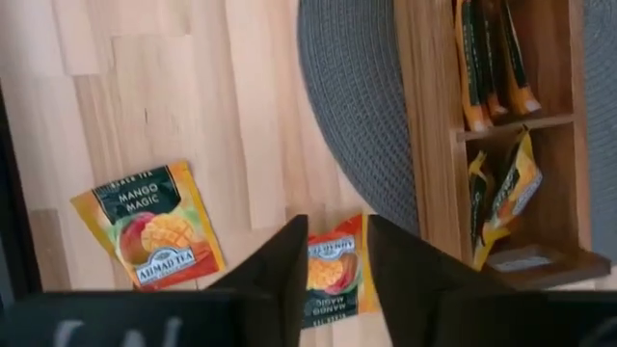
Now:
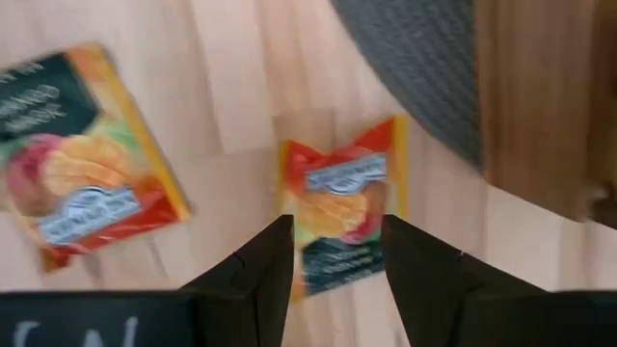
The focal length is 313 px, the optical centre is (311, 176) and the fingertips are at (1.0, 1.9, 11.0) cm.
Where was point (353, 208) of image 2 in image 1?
[334, 270]
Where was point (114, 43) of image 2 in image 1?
[194, 159]
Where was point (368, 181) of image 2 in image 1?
[344, 253]
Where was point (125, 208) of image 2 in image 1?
[186, 261]
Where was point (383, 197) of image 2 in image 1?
[353, 264]
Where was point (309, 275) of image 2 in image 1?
[304, 314]
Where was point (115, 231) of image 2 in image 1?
[178, 276]
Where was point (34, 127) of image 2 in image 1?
[140, 208]
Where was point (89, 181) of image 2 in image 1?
[167, 243]
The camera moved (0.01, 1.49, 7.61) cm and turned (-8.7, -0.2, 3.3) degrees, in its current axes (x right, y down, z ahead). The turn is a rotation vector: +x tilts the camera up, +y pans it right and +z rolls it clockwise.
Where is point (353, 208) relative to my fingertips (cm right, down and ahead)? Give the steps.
Same point in image 1: (334, 270)
Lens distortion: small
Corrected for the turn = (334, 270) rotated by (8.7, 0.2, -3.3) degrees = (338, 219)
Parallax in x = 338 - 353 = -15 px
Pixels from centre = 338 - 311 = 27 px
Depth = (focal length * move right - pixels from centre * move ahead) / parallax = (313 * 0.01 - 27 * 7.61) / (-15) = (3.13 - 205.47) / (-15) = -202.34 / (-15) = 13.5 cm
Right of the camera = (x - centre x) * depth / focal length = (353 - 311) * 13.5 / 313 = 1.8 cm
Down from the camera = (y - centre y) * depth / focal length = (208 - 176) * 13.5 / 313 = 1.4 cm
Offset = (right, down, depth) - fingertips = (1.8, 1.4, 13.5) - (1.0, 1.9, 11.0) = (0.8, -0.5, 2.5) cm
Between the fingers? no
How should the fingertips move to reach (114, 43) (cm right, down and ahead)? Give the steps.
Same point in image 1: (194, 159)
Lens distortion: small
Corrected for the turn = (194, 159) rotated by (8.7, 0.2, -3.3) degrees = (191, 118)
Parallax in x = 191 - 114 = 77 px
Pixels from centre = 191 - 311 = -120 px
Depth = (focal length * move right - pixels from centre * move ahead) / parallax = (313 * 0.01 - (-120) * 7.61) / 77 = (3.13 - (-913.2)) / 77 = 916.33 / 77 = 11.9 cm
Right of the camera = (x - centre x) * depth / focal length = (114 - 311) * 11.9 / 313 = -7.5 cm
Down from the camera = (y - centre y) * depth / focal length = (43 - 176) * 11.9 / 313 = -5.1 cm
Offset = (right, down, depth) - fingertips = (-7.5, -5.1, 11.9) - (1.0, 1.9, 11.0) = (-8.5, -7.0, 0.9) cm
Between the fingers? no
